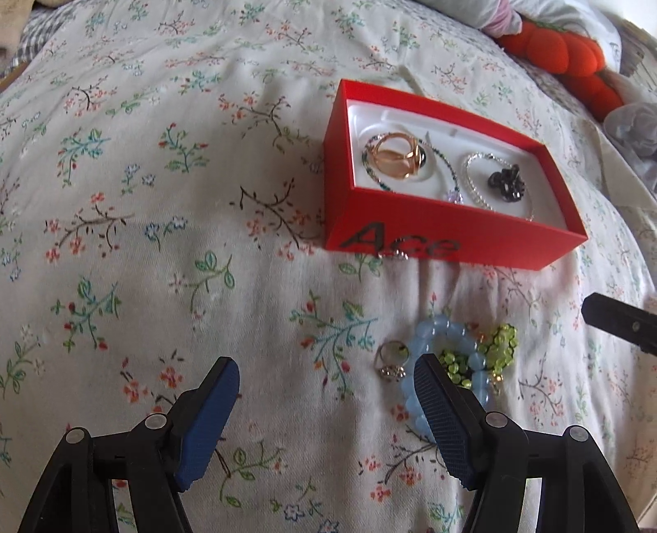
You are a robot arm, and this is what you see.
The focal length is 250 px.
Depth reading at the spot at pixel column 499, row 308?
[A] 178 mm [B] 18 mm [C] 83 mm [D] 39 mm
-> A
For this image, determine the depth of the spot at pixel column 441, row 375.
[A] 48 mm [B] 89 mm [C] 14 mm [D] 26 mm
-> B
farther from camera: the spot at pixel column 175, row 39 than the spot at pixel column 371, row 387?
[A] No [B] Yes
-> B
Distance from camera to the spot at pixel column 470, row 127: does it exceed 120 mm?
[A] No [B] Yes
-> B
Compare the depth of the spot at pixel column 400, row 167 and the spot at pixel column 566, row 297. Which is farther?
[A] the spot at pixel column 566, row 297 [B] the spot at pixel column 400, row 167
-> A
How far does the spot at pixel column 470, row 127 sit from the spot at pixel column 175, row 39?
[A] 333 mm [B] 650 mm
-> A
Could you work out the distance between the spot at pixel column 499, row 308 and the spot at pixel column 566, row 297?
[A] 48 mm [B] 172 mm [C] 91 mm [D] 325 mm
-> C
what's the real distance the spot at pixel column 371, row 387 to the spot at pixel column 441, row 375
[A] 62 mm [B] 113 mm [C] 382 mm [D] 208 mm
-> A
